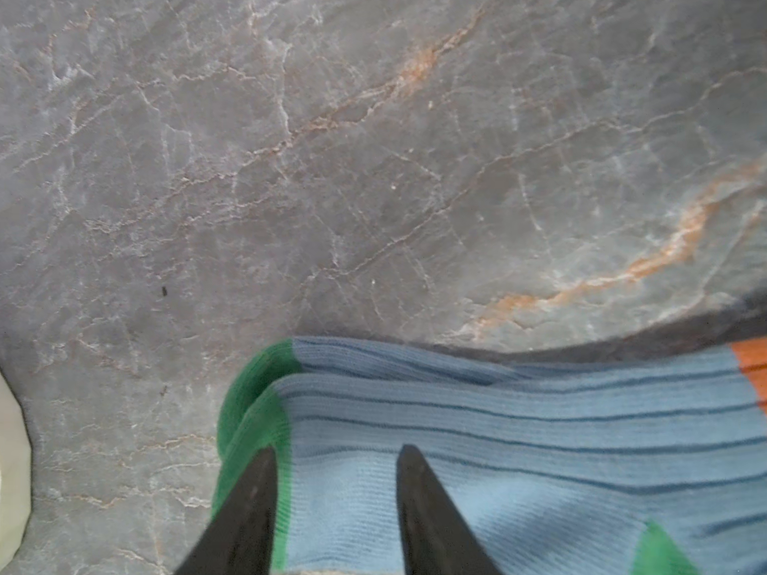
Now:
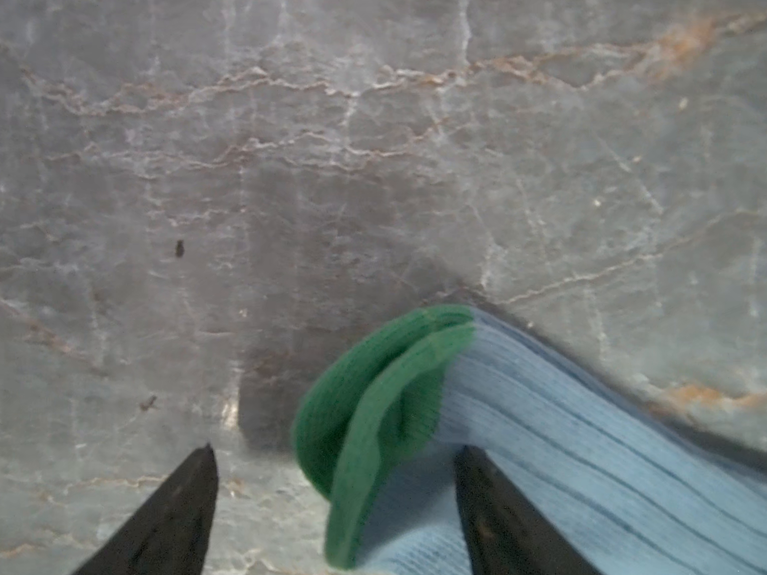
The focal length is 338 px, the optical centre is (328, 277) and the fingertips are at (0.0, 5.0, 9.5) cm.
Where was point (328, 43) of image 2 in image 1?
[215, 151]
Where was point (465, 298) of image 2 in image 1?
[326, 275]
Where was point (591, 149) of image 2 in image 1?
[378, 155]
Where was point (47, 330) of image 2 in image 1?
[109, 357]
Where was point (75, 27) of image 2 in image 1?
[101, 189]
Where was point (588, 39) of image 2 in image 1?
[356, 91]
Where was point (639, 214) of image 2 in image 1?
[424, 185]
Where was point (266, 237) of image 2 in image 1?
[205, 271]
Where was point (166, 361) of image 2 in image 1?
[168, 361]
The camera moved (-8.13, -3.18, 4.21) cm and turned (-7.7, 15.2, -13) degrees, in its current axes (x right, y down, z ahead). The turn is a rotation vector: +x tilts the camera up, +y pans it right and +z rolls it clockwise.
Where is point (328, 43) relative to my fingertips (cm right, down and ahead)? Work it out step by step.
Same point in image 1: (215, 151)
Lens distortion: small
Without the rotation = (215, 151) rotated by (7.7, -15.2, 13) degrees = (136, 36)
Shift in x = 136 − 328 = -192 px
Pixels from centre = 136 − 328 = -192 px
Depth = (focal length × move right − pixels from centre × move ahead) ÷ shift = (338 × (-8.13) − (-192) × 4.21) ÷ (-192) = (-2747.94 − (-808.32)) ÷ (-192) = -1939.62 ÷ (-192) = 10.1 cm
Right of the camera ≈ 0.0 cm
Down from the camera ≈ -6.5 cm
From the fingertips = (right, down, depth) − fingertips = (0.0, -6.5, 10.1) − (0.0, 5.0, 9.5) = (0.0, -11.5, 0.6) cm
Between the fingers? no
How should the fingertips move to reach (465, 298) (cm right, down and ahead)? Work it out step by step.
Same point in image 1: (326, 275)
Lens distortion: small
Without the rotation = (326, 275) rotated by (7.7, -15.2, 13) degrees = (240, 218)
Shift in x = 240 − 465 = -225 px
Pixels from centre = 240 − 328 = -88 px
Depth = (focal length × move right − pixels from centre × move ahead) ÷ shift = (338 × (-8.13) − (-88) × 4.21) ÷ (-225) = (-2747.94 − (-370.48)) ÷ (-225) = -2377.46 ÷ (-225) = 10.6 cm
Right of the camera = (x − centre x) × depth ÷ focal length = (465 − 328) × 10.6 ÷ 338 = 4.3 cm
Down from the camera = (y − centre y) × depth ÷ focal length = (298 − 277) × 10.6 ÷ 338 = 0.7 cm
From the fingertips = (right, down, depth) − fingertips = (4.3, 0.7, 10.6) − (0.0, 5.0, 9.5) = (4.3, -4.3, 1.1) cm
Between the fingers? no
